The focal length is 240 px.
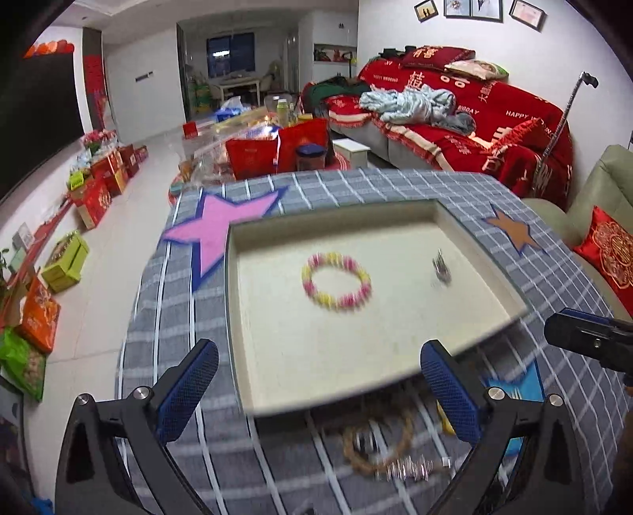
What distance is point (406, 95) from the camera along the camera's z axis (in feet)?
4.040

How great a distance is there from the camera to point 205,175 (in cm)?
69.9

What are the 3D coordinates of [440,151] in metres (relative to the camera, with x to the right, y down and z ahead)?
(0.627, -0.621, 1.042)

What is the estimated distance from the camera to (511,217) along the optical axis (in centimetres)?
37.4

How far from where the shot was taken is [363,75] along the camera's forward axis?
7.316 ft

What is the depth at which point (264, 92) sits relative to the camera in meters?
4.423

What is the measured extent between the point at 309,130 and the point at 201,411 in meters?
0.810

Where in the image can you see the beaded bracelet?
(336, 282)

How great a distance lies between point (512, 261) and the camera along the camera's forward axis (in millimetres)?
284

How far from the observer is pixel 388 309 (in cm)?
22.6

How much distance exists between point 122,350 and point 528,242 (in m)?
0.614

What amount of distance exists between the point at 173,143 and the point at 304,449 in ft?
3.030

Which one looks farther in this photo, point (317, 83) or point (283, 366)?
point (317, 83)

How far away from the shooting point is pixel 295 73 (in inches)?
156.85

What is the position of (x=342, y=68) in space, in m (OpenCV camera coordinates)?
(0.421, -3.767, 3.369)

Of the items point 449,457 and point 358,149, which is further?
point 358,149

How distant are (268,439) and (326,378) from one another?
0.068 m

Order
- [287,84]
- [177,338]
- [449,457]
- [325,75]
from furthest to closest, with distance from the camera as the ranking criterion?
[287,84] > [325,75] > [177,338] > [449,457]
